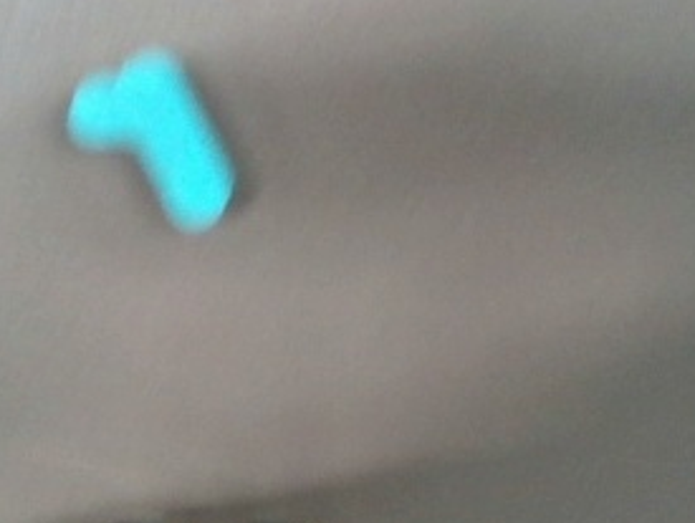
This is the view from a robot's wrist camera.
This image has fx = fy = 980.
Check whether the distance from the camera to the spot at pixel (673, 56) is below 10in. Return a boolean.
True
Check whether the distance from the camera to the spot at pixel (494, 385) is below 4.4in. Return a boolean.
False
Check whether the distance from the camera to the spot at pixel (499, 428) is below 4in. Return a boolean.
False
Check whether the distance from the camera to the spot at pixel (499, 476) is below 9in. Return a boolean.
True
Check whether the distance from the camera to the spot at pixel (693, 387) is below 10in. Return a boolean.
True
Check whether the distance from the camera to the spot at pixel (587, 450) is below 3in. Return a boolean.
False
